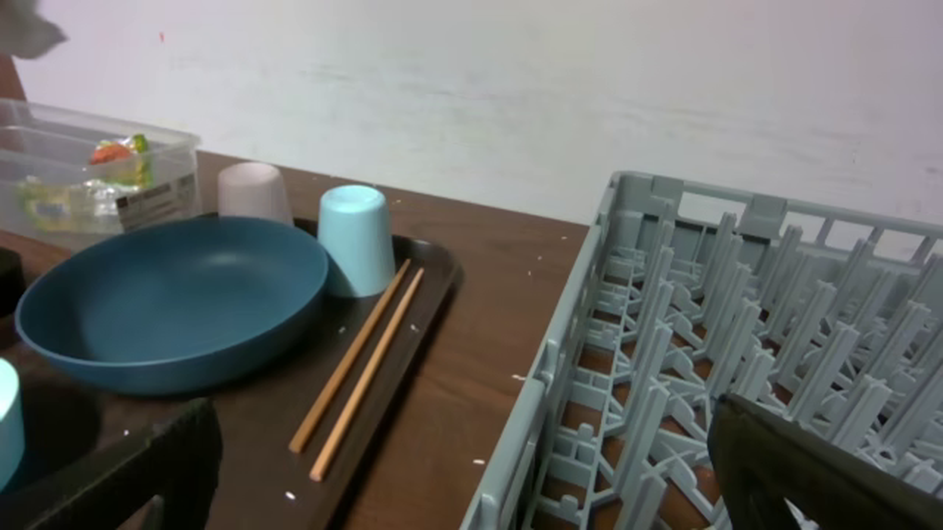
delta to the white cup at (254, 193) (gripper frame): left 20.0 cm / down 5.4 cm / forward 35.6 cm
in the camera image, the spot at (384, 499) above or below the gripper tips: below
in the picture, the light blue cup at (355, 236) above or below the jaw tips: above
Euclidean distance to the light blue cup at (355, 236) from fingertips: 33.1 cm
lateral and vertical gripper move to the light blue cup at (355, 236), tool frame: left 9.7 cm / down 7.7 cm
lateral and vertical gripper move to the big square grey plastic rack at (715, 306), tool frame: right 20.8 cm / down 13.0 cm
